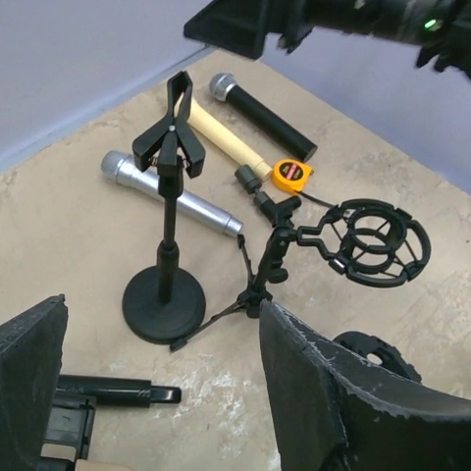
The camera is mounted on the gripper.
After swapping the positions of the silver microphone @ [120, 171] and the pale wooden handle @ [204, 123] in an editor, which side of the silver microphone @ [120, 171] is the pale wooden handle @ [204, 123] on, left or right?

left

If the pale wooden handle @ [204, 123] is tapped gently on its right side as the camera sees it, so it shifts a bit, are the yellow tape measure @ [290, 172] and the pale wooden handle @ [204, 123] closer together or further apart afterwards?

further apart

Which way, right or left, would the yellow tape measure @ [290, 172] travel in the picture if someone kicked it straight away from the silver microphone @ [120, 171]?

right

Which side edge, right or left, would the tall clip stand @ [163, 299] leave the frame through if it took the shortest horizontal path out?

left

